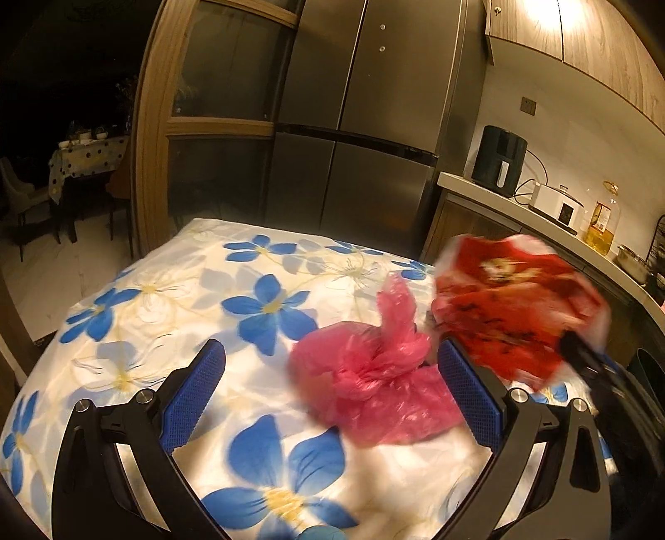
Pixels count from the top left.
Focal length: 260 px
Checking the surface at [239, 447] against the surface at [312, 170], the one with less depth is the surface at [239, 447].
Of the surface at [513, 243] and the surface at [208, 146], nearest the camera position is the surface at [513, 243].
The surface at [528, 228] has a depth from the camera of 26.0 inches.
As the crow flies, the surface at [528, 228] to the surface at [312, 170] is 32.4 inches.
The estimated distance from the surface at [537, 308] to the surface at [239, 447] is 8.1 inches.
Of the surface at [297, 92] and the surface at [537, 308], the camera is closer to the surface at [537, 308].
